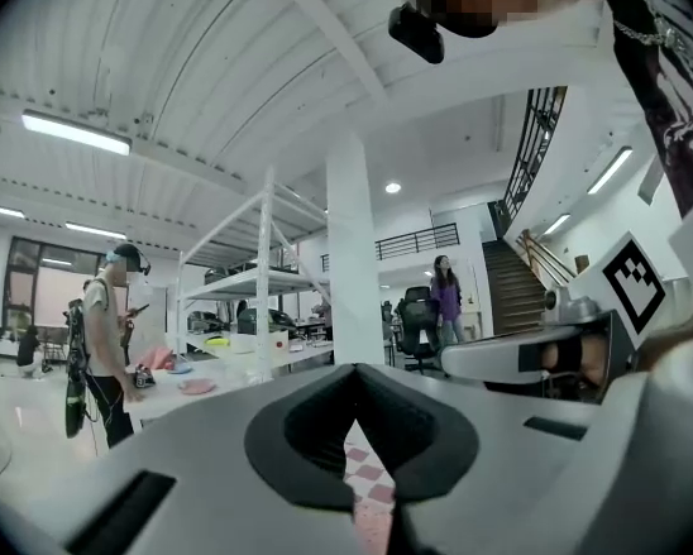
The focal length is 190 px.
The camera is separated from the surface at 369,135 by 1.4 m.
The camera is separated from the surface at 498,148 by 4.4 m.
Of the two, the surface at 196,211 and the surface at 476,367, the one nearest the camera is the surface at 476,367.
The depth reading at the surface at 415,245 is 6.8 m.
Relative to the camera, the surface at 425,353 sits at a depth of 2.0 m.
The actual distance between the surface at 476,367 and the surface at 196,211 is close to 3.9 m.
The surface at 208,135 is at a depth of 1.4 m.
